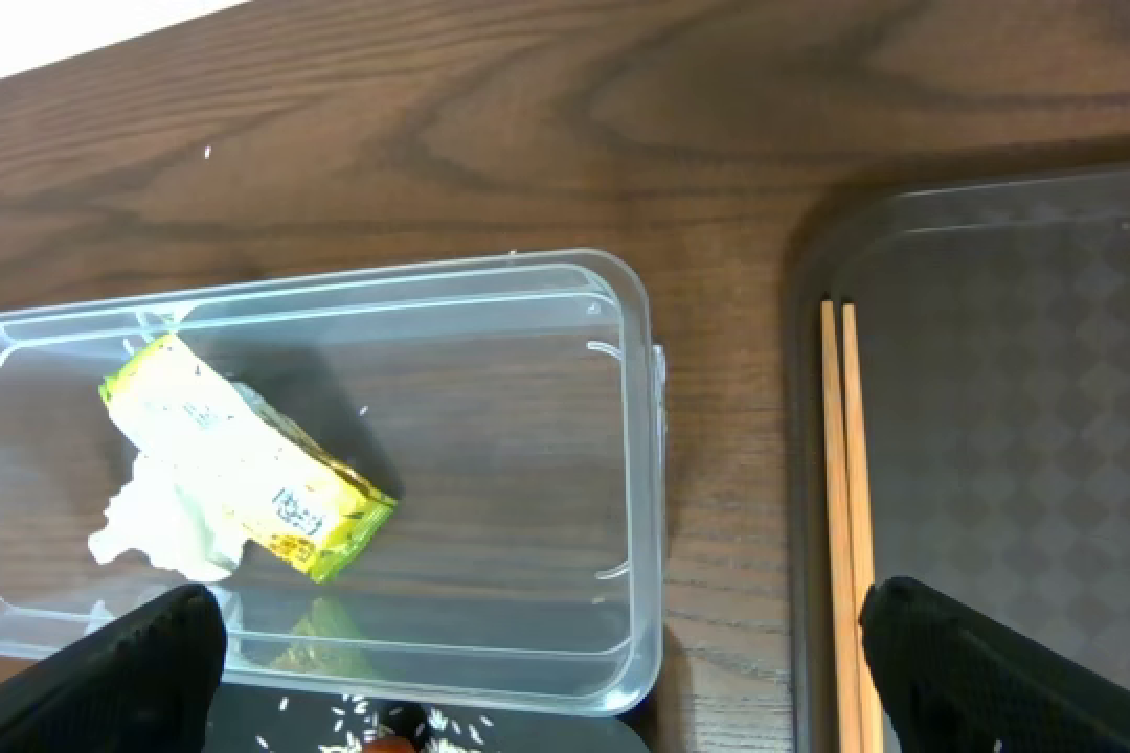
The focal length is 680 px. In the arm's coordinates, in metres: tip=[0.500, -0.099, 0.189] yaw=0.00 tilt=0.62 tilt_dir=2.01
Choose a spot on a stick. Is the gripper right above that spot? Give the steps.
Stick: at (859, 469)
Going straight down, the gripper lands at: (640, 534)
Error right in the image ≈ 0.069 m
Error up in the image ≈ 0.016 m
Image right, in the arm's axes = (cos(yaw), sin(yaw)) = (cos(0.00), sin(0.00)) = (1.000, 0.000)
Image up, in the arm's axes = (-sin(yaw), cos(yaw)) = (0.000, 1.000)
Move = error right × image right + error up × image up = 0.069 × (1.000, 0.000) + 0.016 × (0.000, 1.000) = (0.069, 0.016) m
Target = tip + move = (0.500, -0.099) + (0.069, 0.016) = (0.569, -0.083) m
Distance to move = √(0.069² + 0.016²) = 0.071 m
Lined up (within 0.02 m)? 0.071 ≥ 0.02, so no
